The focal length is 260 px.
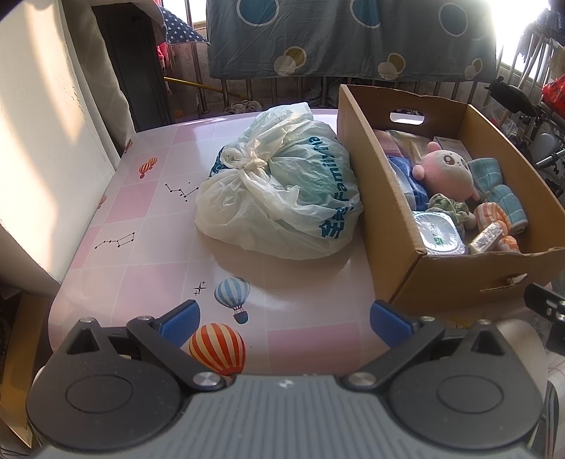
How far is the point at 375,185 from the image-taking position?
0.864 feet

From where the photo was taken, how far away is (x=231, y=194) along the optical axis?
0.304 meters

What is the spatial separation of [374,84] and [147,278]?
1.574 metres

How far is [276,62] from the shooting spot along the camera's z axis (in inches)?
47.13

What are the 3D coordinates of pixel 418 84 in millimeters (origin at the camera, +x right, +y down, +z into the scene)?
(824, -974, 1273)

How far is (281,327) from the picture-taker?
0.262 m

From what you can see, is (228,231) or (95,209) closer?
(228,231)

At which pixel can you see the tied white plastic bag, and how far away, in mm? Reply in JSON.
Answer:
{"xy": [283, 191], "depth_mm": 281}

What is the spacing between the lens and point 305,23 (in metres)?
1.008

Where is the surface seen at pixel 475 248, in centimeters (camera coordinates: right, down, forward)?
(21.4, 0.9, 24.2)

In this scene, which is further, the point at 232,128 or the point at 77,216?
the point at 232,128

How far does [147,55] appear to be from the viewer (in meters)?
0.613

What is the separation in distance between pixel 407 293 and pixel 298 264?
0.135 meters

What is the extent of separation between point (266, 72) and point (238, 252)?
1321 mm

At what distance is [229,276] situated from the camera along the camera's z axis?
30.4cm

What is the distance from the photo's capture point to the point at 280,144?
31.5 cm

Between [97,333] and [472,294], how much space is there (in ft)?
1.011

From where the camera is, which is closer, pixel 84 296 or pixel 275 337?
pixel 275 337
